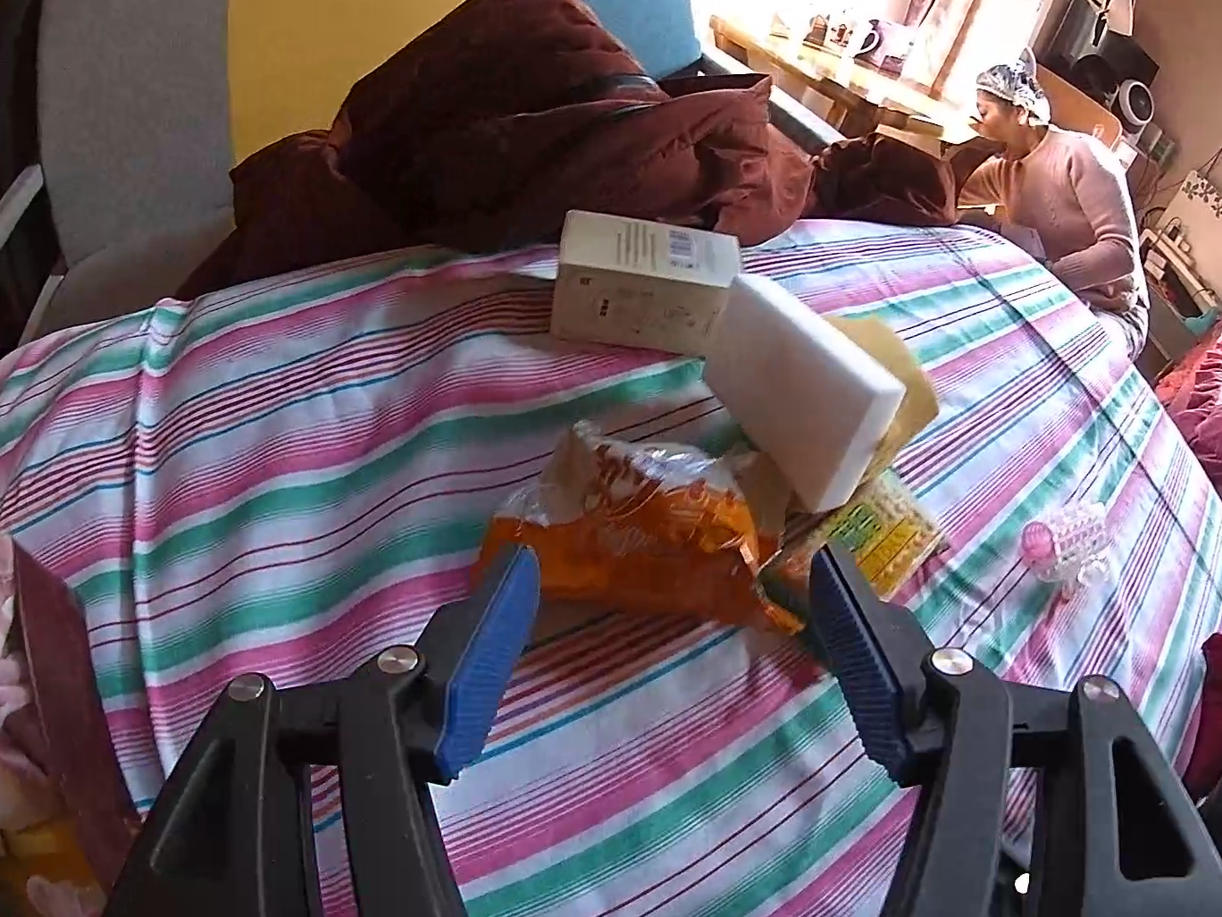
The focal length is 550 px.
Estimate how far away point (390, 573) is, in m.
0.18
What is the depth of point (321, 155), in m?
0.28
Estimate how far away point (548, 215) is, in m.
0.29
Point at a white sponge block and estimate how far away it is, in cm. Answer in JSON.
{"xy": [799, 396], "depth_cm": 21.2}
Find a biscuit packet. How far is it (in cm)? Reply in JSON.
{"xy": [880, 541], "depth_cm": 23.9}
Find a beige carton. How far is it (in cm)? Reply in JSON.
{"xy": [645, 280], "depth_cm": 26.5}
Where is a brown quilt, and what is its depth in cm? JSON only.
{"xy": [541, 137], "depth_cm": 26.5}
